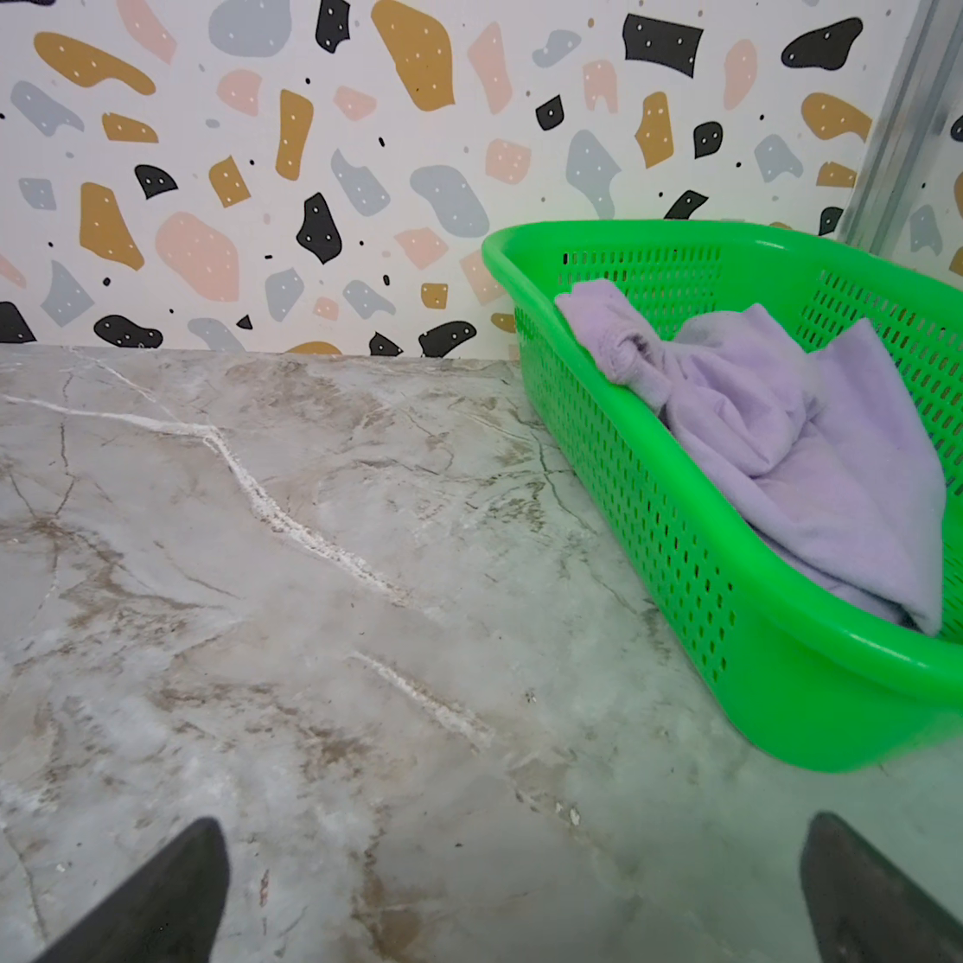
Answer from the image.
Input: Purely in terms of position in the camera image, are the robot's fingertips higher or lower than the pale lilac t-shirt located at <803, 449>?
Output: In the camera image, the robot's fingertips appear lower than the pale lilac t-shirt located at <803, 449>.
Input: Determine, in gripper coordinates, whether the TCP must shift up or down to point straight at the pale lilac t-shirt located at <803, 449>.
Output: Go down.
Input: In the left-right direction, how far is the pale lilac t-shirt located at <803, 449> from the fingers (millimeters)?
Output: From here, 154 millimeters right.
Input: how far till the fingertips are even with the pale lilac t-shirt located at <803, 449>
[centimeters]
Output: 22.4 centimeters.
